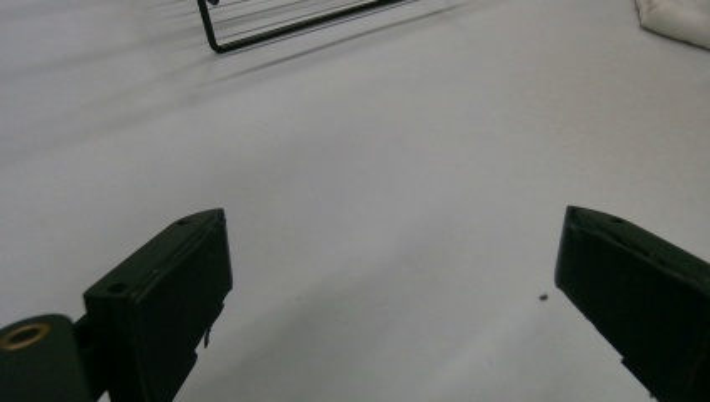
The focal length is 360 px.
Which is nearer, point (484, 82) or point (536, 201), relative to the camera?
point (536, 201)

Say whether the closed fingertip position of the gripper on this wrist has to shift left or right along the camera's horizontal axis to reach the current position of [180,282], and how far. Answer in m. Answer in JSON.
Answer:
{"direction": "left", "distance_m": 0.043}

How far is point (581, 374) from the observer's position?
0.13 metres

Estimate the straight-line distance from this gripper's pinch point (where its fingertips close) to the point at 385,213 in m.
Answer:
0.05

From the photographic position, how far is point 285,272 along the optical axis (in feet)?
0.47

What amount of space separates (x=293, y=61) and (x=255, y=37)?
0.03 m

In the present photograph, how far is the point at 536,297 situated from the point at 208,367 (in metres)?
0.13

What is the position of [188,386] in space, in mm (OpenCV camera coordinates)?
(-54, 59, 116)

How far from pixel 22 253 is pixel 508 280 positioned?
0.622 ft

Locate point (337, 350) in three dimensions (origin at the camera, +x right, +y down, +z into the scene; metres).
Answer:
(-0.006, 0.052, 0.127)

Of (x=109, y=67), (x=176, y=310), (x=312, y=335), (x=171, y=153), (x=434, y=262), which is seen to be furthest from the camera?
(x=109, y=67)

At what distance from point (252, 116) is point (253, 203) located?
5.6cm

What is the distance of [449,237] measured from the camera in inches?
6.24

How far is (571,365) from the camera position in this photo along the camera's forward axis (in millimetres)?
131

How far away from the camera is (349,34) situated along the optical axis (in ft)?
0.81

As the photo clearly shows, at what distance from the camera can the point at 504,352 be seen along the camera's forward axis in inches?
5.19

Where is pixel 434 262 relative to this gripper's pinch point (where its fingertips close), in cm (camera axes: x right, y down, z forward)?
(2.3, 1.8, 3.7)

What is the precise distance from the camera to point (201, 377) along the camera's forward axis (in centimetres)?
11.8

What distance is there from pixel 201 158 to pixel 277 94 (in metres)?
0.06

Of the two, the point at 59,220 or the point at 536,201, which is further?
the point at 536,201

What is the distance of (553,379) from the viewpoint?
0.419 feet

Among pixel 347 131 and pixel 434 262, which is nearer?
pixel 434 262

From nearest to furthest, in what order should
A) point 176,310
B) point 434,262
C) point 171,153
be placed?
point 176,310, point 434,262, point 171,153

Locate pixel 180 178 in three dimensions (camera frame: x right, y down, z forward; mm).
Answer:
(-79, -10, 164)

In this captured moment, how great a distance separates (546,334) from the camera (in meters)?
0.14

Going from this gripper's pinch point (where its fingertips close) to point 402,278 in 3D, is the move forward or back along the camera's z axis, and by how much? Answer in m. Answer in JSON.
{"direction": "forward", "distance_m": 0.032}

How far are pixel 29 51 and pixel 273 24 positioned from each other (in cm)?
14.0
